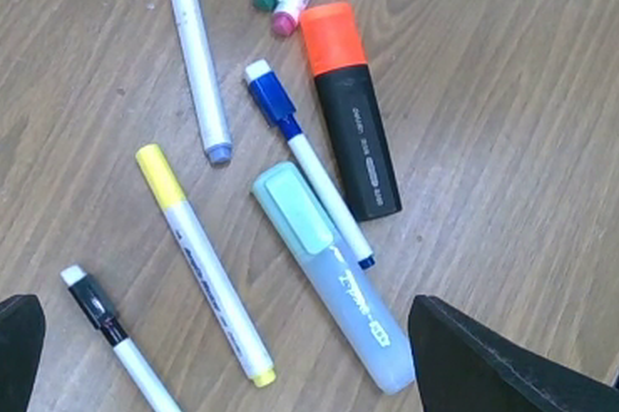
What is the projected distance from the fingertips to the black-capped marker @ (136, 365) along the approach direction?
(A) 15.9 centimetres
(B) 5.9 centimetres
(C) 3.6 centimetres
(D) 9.7 centimetres
Answer: (B)
How far must I translate sideways so my jaws align with the black-capped marker @ (136, 365)?
(A) 4.5 centimetres to the left
(B) 4.5 centimetres to the right
Answer: (A)
